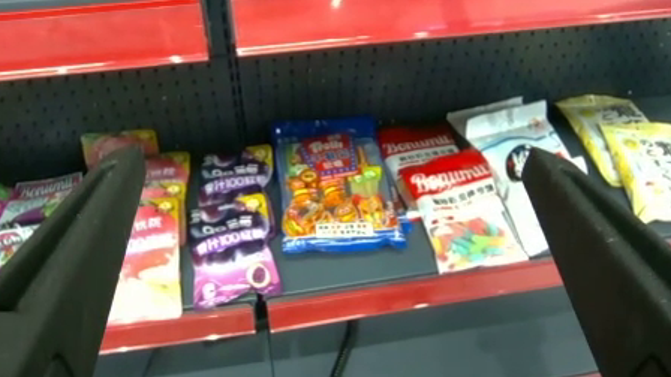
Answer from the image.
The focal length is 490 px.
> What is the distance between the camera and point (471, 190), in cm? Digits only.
69.3
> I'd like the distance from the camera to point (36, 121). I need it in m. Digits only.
0.681
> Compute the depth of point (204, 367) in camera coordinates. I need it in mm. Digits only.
925
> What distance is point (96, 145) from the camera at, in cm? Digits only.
73.2
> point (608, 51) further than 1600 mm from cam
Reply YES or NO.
NO
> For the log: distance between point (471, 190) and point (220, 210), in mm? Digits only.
355
